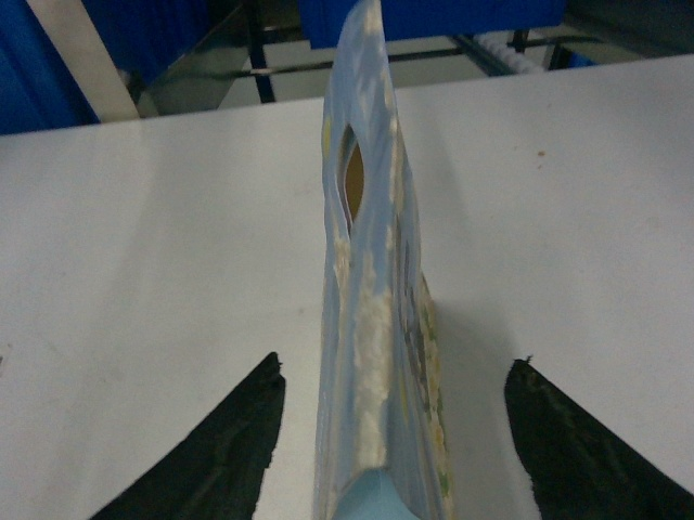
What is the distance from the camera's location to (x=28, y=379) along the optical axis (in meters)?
0.228

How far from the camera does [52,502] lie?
19.0cm

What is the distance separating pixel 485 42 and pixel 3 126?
0.672m

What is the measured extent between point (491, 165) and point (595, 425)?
229 millimetres

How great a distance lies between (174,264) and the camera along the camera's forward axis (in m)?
0.270

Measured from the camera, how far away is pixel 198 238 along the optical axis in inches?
11.15

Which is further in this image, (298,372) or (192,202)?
(192,202)

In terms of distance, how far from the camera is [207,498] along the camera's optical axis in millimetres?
61

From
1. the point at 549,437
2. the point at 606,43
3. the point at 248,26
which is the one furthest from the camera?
the point at 248,26

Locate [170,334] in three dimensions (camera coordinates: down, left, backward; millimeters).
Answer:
(36, 103, -239)

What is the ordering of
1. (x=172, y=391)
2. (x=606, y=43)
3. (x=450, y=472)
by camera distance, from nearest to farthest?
(x=450, y=472)
(x=172, y=391)
(x=606, y=43)

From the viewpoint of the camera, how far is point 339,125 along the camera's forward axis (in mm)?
118

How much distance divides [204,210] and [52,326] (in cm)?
11.4

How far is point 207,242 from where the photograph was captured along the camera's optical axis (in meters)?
0.280

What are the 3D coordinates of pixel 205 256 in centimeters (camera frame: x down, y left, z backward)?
(-0.8, 9.5, -27.3)

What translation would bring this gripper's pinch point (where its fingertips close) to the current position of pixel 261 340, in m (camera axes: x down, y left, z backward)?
(0.016, 0.060, -0.131)

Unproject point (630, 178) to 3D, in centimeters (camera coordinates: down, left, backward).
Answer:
(-5.9, -17.8, -28.2)

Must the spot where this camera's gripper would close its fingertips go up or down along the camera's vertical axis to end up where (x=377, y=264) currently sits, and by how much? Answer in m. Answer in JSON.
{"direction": "up", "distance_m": 0.024}

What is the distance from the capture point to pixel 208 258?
0.892ft

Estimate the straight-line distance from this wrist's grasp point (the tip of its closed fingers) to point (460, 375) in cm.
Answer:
11.5

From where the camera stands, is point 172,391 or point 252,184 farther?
point 252,184

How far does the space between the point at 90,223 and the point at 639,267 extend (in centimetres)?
34.8

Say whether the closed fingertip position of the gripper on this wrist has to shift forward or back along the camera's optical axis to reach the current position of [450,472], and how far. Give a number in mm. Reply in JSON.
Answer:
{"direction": "forward", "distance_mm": 77}

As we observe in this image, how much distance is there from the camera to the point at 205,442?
7.1 cm

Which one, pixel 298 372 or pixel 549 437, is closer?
pixel 549 437

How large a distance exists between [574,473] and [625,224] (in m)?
0.233

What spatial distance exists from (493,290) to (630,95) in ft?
0.757
